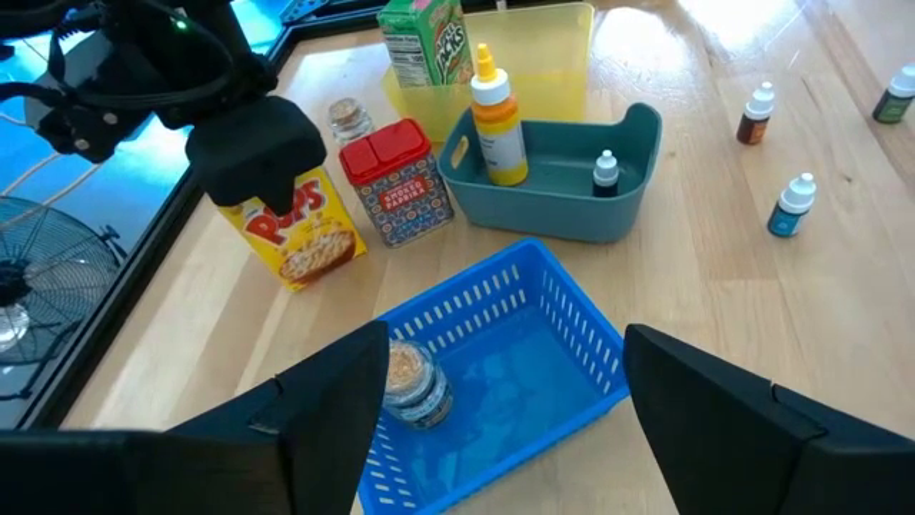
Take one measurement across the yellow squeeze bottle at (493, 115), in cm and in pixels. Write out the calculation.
Actual size ≈ 3.3 cm
Opposite edges: (473, 119), (517, 111)
Size in pixels = √((517 − 473)² + (119 − 111)²) = 45 px
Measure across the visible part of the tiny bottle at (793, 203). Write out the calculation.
Actual size ≈ 4.4 cm
Opposite edges: (778, 235), (809, 173)
Size in pixels = √((809 − 778)² + (235 − 173)²) = 69 px
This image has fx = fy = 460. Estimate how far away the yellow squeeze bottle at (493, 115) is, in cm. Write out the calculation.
Depth = focal length × actual size ÷ size in pixels = 460 × 3.3 ÷ 45 = 33.7 cm
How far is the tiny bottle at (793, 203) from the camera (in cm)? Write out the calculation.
Depth = focal length × actual size ÷ size in pixels = 460 × 4.4 ÷ 69 = 29.3 cm
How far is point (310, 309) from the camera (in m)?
0.372
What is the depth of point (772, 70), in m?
0.417
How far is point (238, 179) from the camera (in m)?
0.235
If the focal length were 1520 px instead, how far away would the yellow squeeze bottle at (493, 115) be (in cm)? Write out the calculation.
Depth = focal length × actual size ÷ size in pixels = 1520 × 3.3 ÷ 45 = 111.5 cm
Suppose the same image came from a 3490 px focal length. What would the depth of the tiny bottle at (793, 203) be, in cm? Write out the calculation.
Depth = focal length × actual size ÷ size in pixels = 3490 × 4.4 ÷ 69 = 222.6 cm
